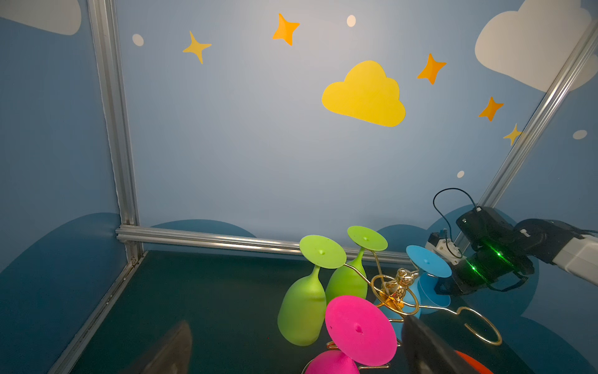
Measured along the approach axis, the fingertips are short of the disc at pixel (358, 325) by 8.8 centimeters.
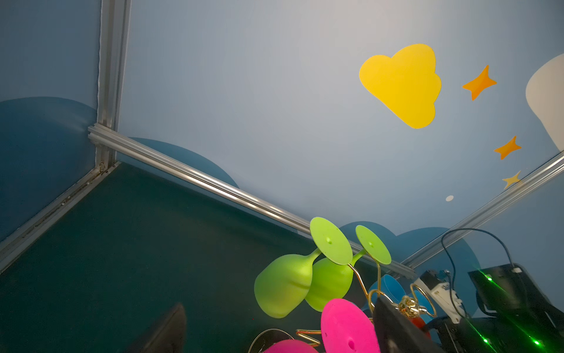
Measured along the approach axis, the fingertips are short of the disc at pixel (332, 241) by 15.9 centimeters.
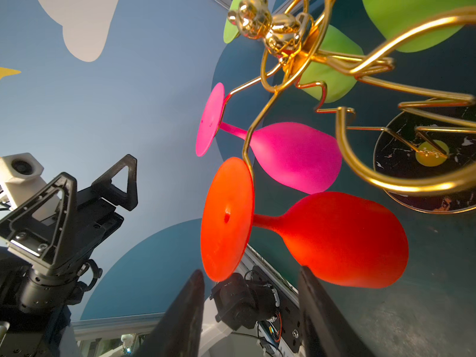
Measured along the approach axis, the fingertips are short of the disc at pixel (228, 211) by 4.8 centimeters.
